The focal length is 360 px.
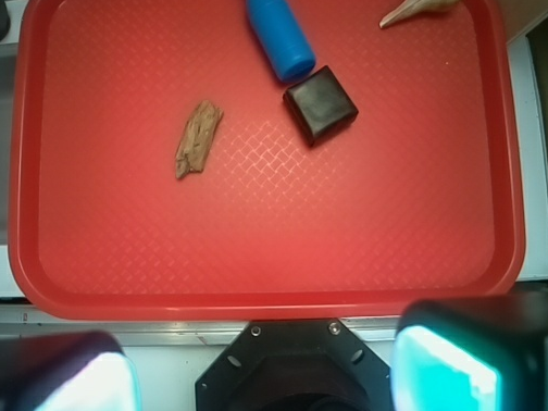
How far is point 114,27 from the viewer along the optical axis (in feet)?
0.994

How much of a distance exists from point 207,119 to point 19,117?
0.155 metres

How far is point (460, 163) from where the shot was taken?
305mm

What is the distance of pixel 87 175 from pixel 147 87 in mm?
88

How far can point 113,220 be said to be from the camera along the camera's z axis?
0.936 feet

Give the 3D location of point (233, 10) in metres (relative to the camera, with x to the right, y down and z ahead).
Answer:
(-0.035, -0.168, 0.310)

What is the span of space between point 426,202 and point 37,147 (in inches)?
12.86

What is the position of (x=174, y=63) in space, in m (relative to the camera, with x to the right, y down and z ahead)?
(-0.083, -0.119, 0.302)

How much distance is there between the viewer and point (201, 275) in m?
0.284

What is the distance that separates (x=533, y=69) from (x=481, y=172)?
0.118 metres

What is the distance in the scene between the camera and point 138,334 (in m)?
0.277

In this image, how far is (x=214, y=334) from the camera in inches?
11.01

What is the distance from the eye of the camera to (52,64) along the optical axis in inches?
11.71

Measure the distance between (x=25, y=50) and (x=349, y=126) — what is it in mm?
281

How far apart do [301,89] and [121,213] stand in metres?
0.173

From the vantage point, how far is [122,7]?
1.002 feet

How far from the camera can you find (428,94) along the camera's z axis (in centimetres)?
31.0

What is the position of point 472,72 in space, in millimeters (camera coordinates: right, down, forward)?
(175, -118, 315)
